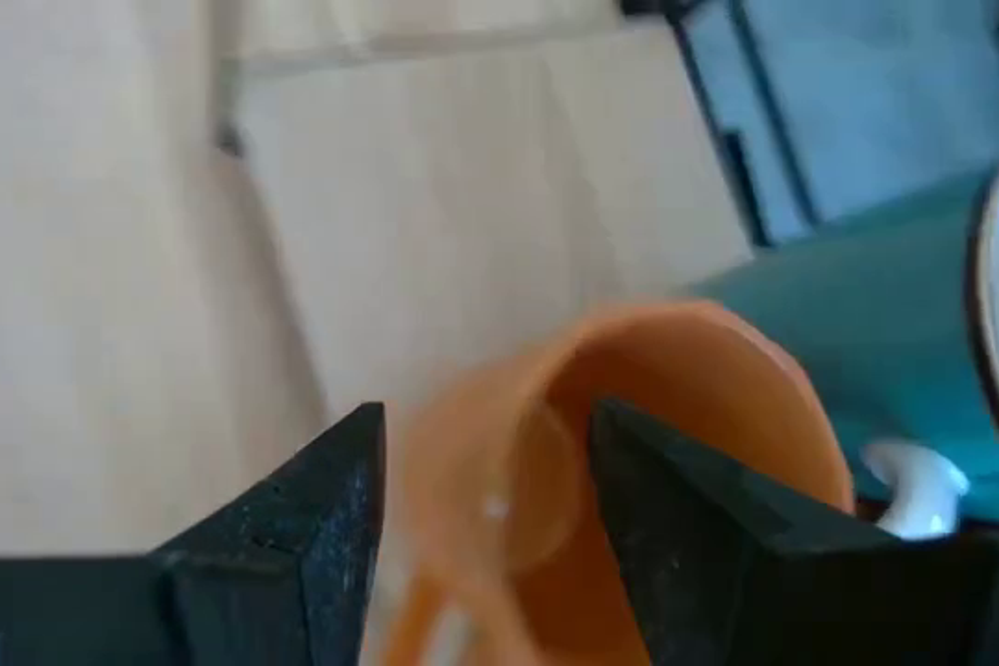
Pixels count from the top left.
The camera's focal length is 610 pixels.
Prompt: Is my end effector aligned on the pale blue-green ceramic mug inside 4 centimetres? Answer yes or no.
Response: no

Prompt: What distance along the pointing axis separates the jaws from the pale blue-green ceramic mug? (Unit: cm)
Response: roughly 3.6 centimetres

